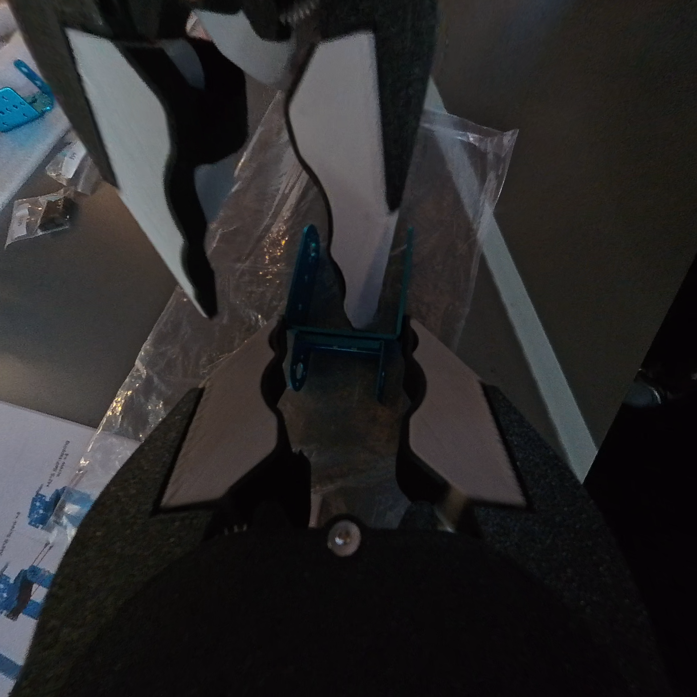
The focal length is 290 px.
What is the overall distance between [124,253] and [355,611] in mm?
252

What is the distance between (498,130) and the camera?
0.180 meters

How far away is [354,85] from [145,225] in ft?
0.295

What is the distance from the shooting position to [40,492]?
16.7 cm

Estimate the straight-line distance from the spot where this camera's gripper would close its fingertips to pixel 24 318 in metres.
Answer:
0.236

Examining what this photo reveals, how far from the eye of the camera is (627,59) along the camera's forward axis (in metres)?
0.177

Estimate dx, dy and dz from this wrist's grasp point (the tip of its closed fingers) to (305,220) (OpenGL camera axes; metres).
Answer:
(-0.028, 0.067, -0.035)

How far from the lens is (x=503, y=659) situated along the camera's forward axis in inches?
1.54

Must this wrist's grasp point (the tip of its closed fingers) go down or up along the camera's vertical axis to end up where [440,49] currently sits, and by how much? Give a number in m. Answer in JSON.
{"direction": "up", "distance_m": 0.197}

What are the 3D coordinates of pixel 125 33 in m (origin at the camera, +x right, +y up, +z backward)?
(-0.059, 0.083, -0.077)

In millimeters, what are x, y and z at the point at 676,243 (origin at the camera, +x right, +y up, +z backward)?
(161, 52, -143)

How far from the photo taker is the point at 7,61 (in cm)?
27.2

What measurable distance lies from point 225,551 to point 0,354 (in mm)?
268

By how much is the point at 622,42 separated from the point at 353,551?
31.0 centimetres

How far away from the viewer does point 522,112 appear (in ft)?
0.592

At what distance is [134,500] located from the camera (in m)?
0.061

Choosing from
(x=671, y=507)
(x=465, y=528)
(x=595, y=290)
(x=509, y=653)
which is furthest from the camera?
(x=595, y=290)

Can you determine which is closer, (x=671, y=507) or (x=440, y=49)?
(x=671, y=507)

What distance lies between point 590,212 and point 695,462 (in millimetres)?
125

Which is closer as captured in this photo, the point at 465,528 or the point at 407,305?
the point at 465,528

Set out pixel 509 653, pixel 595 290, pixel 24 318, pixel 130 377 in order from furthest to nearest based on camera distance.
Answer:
pixel 24 318 → pixel 130 377 → pixel 595 290 → pixel 509 653

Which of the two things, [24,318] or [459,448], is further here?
[24,318]

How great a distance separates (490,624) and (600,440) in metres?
0.123

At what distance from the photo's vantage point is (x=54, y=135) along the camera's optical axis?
255 millimetres

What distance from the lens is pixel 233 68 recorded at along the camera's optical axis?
10.7 centimetres

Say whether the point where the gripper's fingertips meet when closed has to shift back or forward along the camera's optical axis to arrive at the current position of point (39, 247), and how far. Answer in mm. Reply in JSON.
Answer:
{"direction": "forward", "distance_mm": 72}

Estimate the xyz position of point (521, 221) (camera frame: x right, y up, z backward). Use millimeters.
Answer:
(95, 70, -161)
